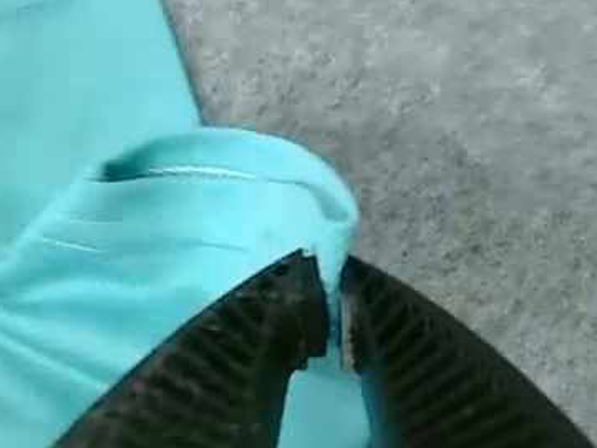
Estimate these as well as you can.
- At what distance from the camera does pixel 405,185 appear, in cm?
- I'd estimate 20.9 cm.
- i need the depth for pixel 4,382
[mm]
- Its depth is about 191 mm.
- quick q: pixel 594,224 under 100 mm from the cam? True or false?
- False.
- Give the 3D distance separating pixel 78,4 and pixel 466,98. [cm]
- Around 10.9 cm.
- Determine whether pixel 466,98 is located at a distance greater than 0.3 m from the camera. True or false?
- False.
